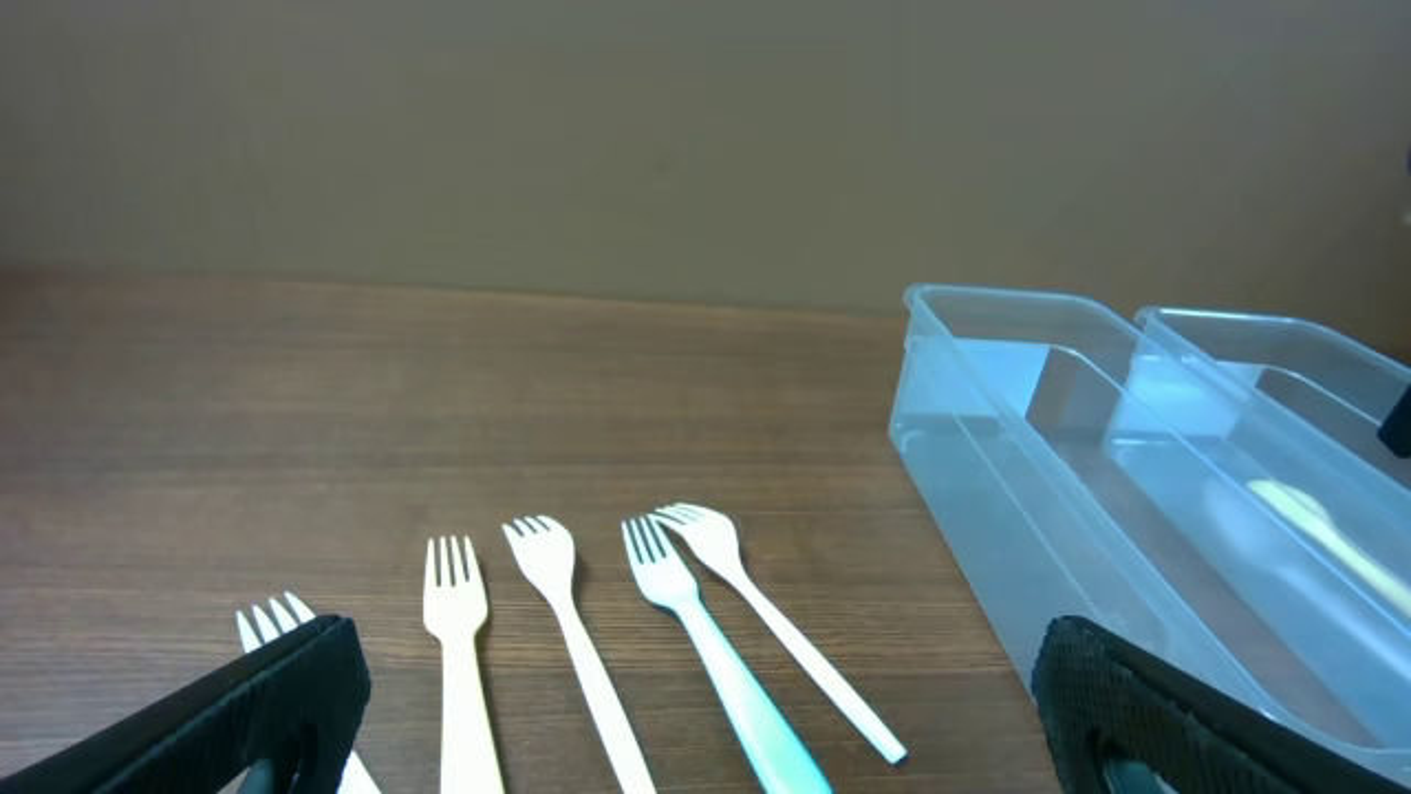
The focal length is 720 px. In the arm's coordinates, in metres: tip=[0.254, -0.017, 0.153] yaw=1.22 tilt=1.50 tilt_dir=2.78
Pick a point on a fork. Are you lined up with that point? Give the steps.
Fork: at (702, 526)
Going straight down, the gripper lands: below the image
Offset right in the image ≈ 0.016 m
Offset up in the image ≈ 0.218 m
Image right, in the arm's axes = (cos(yaw), sin(yaw)) = (cos(1.22), sin(1.22)) = (0.344, 0.939)
Image up, in the arm's axes = (-sin(yaw), cos(yaw)) = (-0.939, 0.344)
Move = offset right × image right + offset up × image up = 0.016 × (0.344, 0.939) + 0.218 × (-0.939, 0.344) = (-0.199, 0.090) m
New position = tip + move = (0.254, -0.017) + (-0.199, 0.090) = (0.055, 0.073) m
Length of the move = √((-0.199)² + 0.090²) = 0.218 m
Lined up (within 0.02 m)? 0.218 ≥ 0.02, so no
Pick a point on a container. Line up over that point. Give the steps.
Container: at (1134, 503)
Going straight down, the gripper lands: below the image
Offset right in the image ≈ 0.283 m
Offset up in the image ≈ 0.279 m
Image right, in the arm's axes = (cos(yaw), sin(yaw)) = (cos(1.22), sin(1.22)) = (0.344, 0.939)
Image up, in the arm's axes = (-sin(yaw), cos(yaw)) = (-0.939, 0.344)
Move = offset right × image right + offset up × image up = 0.283 × (0.344, 0.939) + 0.279 × (-0.939, 0.344) = (-0.165, 0.362) m
New position = tip + move = (0.254, -0.017) + (-0.165, 0.362) = (0.089, 0.345) m
Length of the move = √((-0.165)² + 0.362²) = 0.398 m
Already lined up (within 0.02 m)? 0.398 ≥ 0.02, so no
